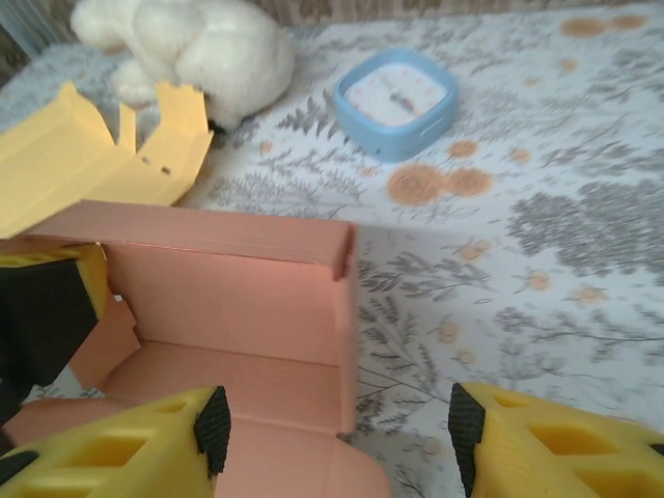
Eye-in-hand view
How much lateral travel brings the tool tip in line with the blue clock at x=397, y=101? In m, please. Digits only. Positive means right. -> +0.055
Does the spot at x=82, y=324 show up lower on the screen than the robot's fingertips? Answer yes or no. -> No.
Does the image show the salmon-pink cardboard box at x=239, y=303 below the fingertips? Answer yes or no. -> No.
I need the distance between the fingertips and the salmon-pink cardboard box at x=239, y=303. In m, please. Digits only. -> 0.137
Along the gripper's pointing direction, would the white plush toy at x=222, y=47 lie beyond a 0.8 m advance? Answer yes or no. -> No.
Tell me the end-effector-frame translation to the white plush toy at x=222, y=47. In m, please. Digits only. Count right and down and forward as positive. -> [-0.095, -0.082, +0.318]
